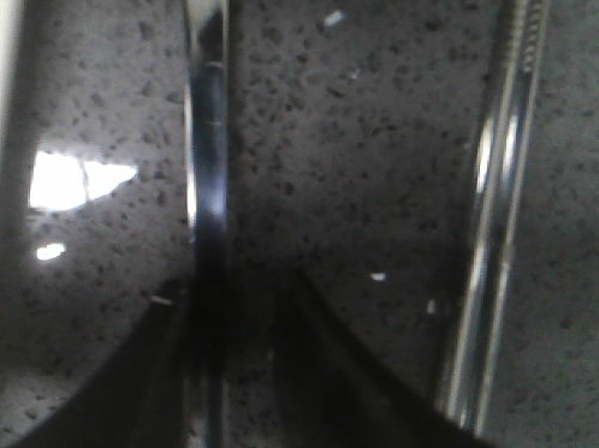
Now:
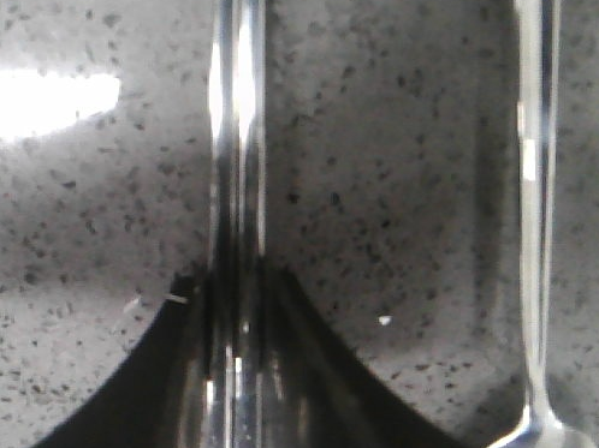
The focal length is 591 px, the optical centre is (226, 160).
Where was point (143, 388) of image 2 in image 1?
on the gripper
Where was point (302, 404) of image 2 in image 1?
on the gripper
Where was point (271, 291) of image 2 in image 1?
on the gripper
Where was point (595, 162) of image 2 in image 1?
out of view
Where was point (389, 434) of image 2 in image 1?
on the gripper
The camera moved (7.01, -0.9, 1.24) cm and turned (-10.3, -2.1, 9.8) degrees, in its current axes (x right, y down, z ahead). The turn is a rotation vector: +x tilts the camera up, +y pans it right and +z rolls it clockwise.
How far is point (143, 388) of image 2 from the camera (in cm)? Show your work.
Same point in image 1: it moves with the camera, so can't triangulate
Depth by eye ≈ 7.6 cm
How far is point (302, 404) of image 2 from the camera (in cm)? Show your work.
Same point in image 1: it moves with the camera, so can't triangulate
Depth by eye ≈ 7.2 cm
